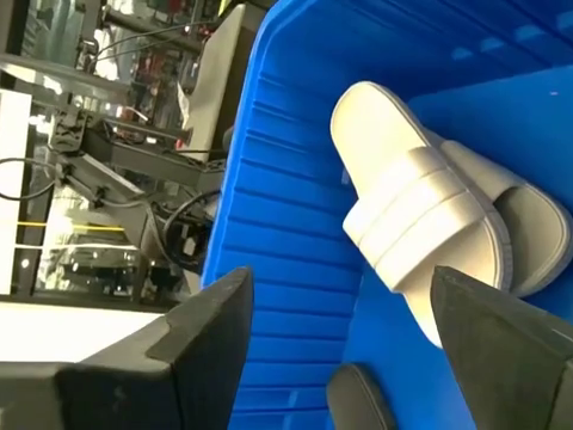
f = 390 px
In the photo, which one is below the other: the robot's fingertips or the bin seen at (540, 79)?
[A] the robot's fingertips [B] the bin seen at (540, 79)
[A] the robot's fingertips
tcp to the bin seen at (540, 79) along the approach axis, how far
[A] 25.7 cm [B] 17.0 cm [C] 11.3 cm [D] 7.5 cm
[A] 25.7 cm
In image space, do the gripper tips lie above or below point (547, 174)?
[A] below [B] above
[A] below
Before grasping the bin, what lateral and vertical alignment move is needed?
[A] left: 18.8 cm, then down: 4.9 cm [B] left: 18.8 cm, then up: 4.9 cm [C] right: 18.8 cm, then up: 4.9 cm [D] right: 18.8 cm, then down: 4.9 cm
[C] right: 18.8 cm, then up: 4.9 cm
